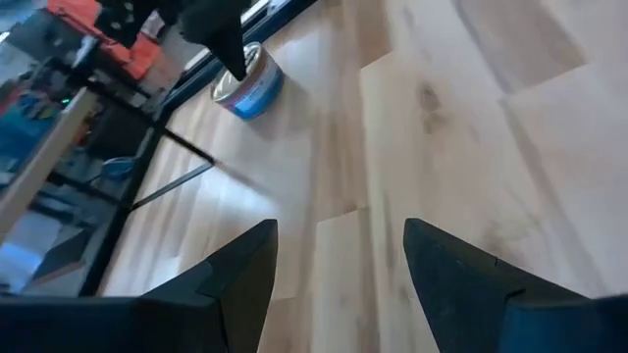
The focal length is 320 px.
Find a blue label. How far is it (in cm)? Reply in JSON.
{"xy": [253, 86], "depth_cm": 35.4}
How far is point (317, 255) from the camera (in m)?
0.214
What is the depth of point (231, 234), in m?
0.289
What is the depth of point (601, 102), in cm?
15.0
